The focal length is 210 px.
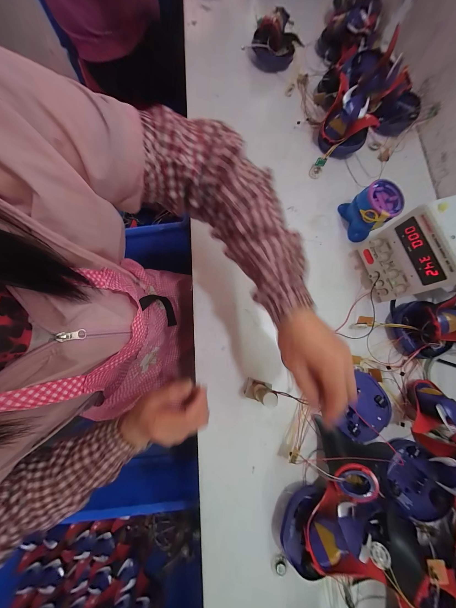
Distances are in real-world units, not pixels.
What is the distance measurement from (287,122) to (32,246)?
600 millimetres

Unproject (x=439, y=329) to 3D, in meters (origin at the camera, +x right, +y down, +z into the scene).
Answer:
(0.370, 0.044, 0.360)

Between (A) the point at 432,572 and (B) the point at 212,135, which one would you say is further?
(A) the point at 432,572

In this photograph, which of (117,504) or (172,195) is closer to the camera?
(172,195)

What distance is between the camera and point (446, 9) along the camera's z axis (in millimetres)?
462

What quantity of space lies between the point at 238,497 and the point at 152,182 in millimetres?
478

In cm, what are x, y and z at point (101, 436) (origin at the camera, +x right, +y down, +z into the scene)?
(-17.3, 18.2, 28.1)

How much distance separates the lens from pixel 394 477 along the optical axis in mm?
353

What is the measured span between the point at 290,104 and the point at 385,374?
0.657m

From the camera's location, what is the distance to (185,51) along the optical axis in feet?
1.844

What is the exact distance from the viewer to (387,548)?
30.1 centimetres

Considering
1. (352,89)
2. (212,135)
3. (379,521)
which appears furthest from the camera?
(352,89)

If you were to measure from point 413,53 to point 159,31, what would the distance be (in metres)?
0.676

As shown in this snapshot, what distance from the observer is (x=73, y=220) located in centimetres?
17.5

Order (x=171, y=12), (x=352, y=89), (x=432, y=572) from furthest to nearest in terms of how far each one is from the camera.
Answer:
1. (x=171, y=12)
2. (x=352, y=89)
3. (x=432, y=572)

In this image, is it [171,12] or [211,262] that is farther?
[171,12]

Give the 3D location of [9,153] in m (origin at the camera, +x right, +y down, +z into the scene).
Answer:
(-0.141, -0.097, 0.132)

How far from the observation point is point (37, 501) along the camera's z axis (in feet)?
0.853

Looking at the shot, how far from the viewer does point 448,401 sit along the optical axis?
0.347 meters

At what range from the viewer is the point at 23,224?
0.510 ft

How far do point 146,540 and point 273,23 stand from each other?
1385 millimetres

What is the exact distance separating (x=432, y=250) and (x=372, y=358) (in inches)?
8.24

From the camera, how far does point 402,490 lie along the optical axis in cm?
34.7
